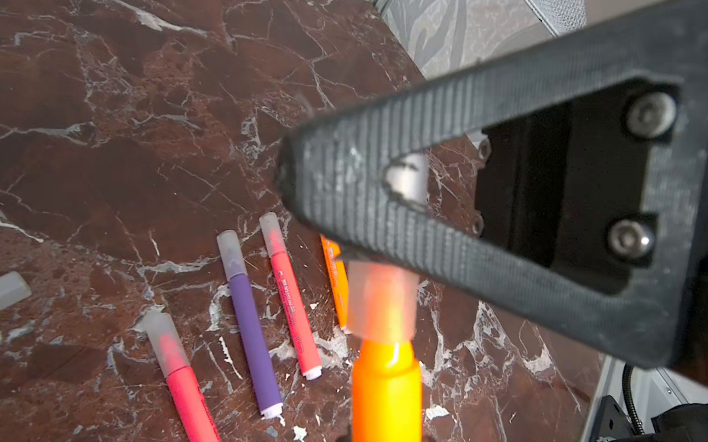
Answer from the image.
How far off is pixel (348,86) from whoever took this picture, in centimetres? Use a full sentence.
Seen from the camera, pixel (348,86) lies at a depth of 53.4cm.
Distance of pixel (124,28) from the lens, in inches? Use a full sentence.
In camera coordinates, pixel (124,28) has a depth of 14.9in.
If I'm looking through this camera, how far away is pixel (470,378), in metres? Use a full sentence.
The distance between the lens and pixel (470,378) is 0.363m.
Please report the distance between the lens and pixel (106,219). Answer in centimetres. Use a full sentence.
The estimated depth of pixel (106,219) from the camera is 27.8cm.
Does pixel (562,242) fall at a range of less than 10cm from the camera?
yep
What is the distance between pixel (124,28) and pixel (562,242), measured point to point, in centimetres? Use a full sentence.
The segment joining pixel (124,28) and pixel (562,242) has a length of 43.0cm.
